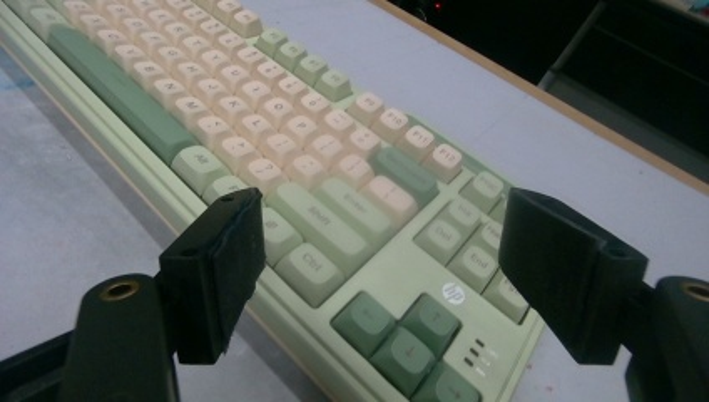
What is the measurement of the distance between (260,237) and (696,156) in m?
1.798

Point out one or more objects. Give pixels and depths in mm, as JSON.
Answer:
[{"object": "keyboard", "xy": [335, 208], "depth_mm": 165}, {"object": "arrow keys", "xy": [405, 335], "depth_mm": 131}]

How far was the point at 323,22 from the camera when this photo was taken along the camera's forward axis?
38.2 cm

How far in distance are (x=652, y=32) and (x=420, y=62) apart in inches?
54.04

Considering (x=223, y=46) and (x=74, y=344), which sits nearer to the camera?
(x=74, y=344)

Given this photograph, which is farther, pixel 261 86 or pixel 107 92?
pixel 261 86

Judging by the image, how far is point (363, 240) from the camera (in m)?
0.155

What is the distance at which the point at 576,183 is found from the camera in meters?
0.297

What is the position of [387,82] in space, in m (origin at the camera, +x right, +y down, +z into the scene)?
(0.030, -0.106, 0.327)

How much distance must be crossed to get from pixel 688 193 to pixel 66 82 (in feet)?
1.603

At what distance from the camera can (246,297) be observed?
84 mm

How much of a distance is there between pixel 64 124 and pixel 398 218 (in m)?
0.183

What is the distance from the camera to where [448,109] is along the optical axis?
32.3cm

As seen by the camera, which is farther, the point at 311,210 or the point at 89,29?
the point at 89,29

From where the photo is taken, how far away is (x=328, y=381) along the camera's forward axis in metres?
0.127

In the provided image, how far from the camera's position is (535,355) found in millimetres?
176

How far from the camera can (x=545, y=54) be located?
1469 millimetres

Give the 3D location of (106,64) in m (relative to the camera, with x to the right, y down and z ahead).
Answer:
(-0.131, -0.072, 0.191)
